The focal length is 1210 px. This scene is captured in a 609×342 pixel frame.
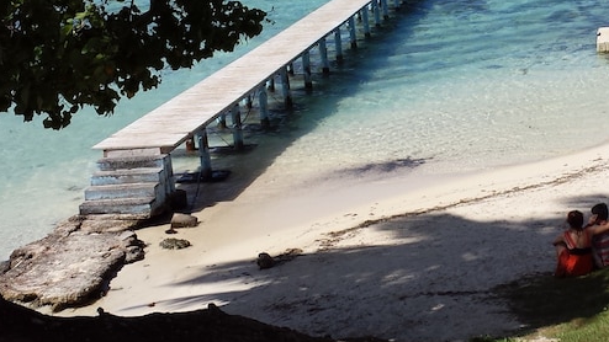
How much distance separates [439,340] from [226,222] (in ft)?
24.7

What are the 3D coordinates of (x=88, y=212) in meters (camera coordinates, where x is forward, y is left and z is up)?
(18.32, 3.17, -0.60)

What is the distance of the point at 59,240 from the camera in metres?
17.2

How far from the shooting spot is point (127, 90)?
940 cm

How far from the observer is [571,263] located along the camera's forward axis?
11.5 m

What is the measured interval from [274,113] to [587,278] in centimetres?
1476

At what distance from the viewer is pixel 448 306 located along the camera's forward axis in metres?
11.5

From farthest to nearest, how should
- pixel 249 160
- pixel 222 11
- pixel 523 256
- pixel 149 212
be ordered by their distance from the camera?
pixel 249 160
pixel 149 212
pixel 523 256
pixel 222 11

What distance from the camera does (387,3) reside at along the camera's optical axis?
39.8 metres

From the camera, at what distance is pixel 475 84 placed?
86.5 feet

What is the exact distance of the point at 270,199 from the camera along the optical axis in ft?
61.4

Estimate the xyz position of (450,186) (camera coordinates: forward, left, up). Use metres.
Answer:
(18.12, -2.19, -0.23)

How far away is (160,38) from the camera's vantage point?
32.2 ft

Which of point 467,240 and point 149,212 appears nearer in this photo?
point 467,240

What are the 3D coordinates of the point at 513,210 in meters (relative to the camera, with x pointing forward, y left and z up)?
(15.18, -2.63, -0.51)

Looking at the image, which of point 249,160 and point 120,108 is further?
point 120,108

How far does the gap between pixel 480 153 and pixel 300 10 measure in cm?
2658

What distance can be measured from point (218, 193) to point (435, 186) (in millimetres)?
3494

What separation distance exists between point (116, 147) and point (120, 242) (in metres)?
2.50

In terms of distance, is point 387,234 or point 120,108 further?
point 120,108

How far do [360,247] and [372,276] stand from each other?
4.91 feet

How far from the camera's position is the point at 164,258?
627 inches

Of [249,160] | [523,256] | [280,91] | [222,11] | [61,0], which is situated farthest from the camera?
[280,91]
